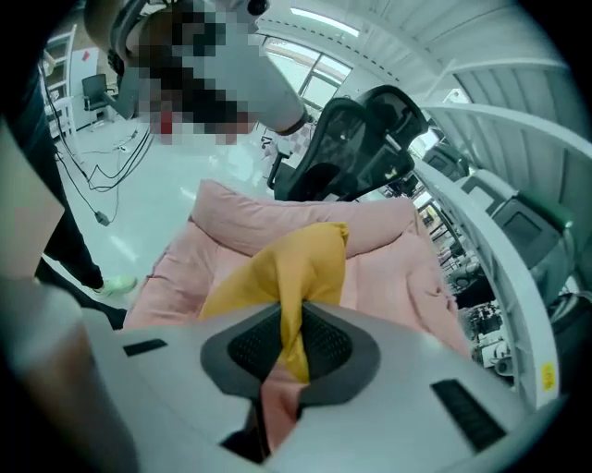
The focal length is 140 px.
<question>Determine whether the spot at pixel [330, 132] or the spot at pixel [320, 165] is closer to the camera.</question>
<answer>the spot at pixel [330, 132]</answer>
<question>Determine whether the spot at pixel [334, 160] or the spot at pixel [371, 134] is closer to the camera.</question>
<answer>the spot at pixel [371, 134]</answer>
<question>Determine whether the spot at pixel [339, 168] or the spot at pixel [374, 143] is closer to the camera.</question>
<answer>the spot at pixel [374, 143]</answer>
